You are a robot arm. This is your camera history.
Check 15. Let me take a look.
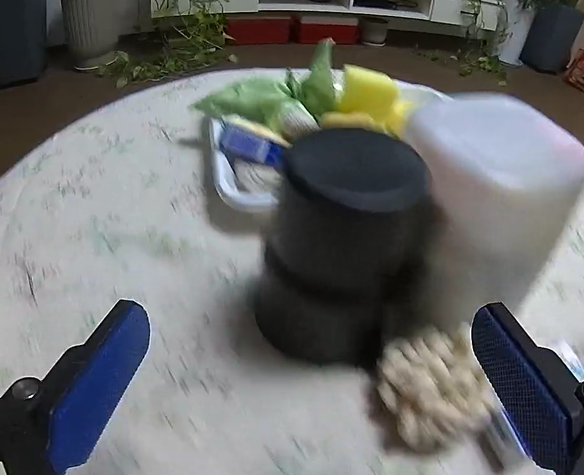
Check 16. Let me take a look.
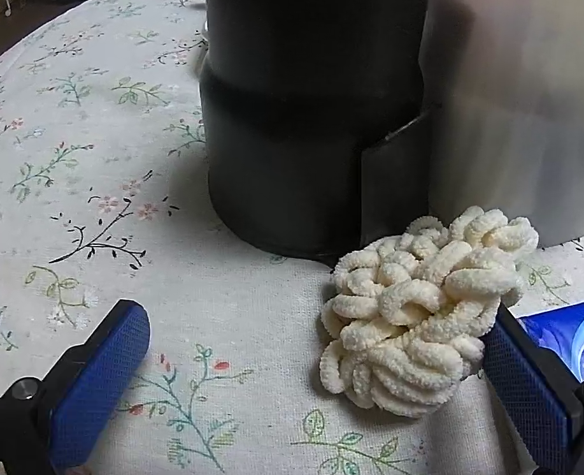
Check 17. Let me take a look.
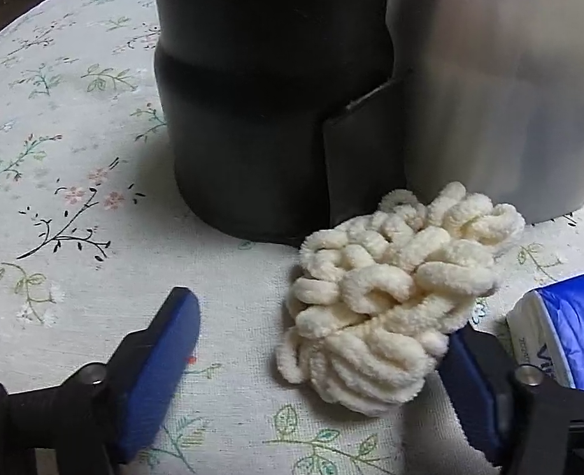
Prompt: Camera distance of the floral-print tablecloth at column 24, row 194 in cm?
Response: The camera is 15.3 centimeters from the floral-print tablecloth at column 24, row 194.

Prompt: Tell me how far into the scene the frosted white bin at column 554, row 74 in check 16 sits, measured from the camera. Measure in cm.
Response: Close to 8.8 centimeters.

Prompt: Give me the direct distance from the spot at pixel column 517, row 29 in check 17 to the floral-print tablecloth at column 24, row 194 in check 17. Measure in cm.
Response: I'd say 20.1 centimeters.

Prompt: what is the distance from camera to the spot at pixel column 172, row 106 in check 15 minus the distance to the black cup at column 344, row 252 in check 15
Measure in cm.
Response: It's 25.1 centimeters farther away.

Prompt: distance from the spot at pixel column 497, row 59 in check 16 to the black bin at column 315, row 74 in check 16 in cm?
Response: The distance is about 5.5 centimeters.

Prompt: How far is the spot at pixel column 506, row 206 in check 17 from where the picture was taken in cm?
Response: Depth: 10.3 centimeters.

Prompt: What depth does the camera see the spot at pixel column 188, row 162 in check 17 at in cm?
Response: It's roughly 12.8 centimeters from the lens.

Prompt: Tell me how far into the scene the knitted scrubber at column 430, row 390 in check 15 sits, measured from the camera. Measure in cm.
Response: Its depth is about 17.6 centimeters.

